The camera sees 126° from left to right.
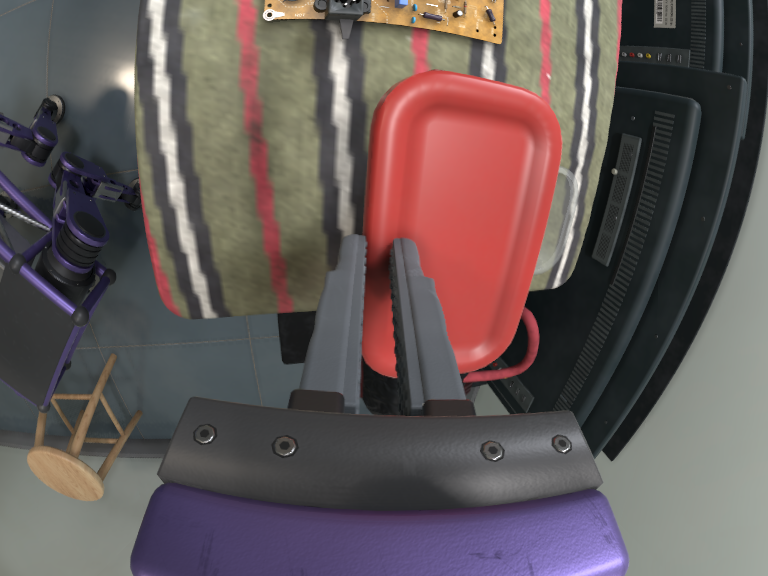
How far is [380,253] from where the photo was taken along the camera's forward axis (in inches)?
6.42

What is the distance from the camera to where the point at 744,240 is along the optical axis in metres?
0.43

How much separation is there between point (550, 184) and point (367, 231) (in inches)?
3.84

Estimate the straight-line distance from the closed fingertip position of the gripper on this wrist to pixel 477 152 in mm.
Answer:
68

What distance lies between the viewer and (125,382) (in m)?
1.06

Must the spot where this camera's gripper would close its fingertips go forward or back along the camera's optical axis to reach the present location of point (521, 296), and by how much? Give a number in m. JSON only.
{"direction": "forward", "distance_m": 0.025}

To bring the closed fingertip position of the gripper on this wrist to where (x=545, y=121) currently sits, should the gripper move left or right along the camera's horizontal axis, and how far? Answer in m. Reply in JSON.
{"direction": "right", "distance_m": 0.081}

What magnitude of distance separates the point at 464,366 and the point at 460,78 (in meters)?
0.16

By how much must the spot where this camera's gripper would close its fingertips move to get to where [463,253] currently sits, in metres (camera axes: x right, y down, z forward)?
(0.044, -0.001, 0.008)

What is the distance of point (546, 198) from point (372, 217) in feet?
0.30

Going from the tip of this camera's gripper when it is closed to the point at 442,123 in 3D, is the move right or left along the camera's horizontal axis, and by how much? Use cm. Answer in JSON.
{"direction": "right", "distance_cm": 2.9}

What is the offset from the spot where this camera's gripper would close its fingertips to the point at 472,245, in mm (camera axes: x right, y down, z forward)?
(48, -5, 7)

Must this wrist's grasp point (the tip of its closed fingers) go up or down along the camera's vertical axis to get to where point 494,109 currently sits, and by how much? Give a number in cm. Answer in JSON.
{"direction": "up", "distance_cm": 6.4}

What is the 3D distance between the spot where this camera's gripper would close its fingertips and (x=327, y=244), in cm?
10.8

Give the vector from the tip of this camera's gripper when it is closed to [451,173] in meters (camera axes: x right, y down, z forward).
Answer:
(0.034, -0.036, -0.013)

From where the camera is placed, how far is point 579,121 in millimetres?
275

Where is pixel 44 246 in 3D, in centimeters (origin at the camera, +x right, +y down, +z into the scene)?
(-59.3, -7.2, 40.0)

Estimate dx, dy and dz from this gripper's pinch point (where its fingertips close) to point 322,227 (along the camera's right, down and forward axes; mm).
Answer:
(-44, -28, 90)

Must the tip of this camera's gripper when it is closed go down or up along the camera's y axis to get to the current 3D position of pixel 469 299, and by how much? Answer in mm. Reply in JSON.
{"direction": "down", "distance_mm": 24}

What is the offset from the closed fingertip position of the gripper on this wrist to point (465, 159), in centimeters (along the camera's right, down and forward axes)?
(4.1, -4.2, -1.6)
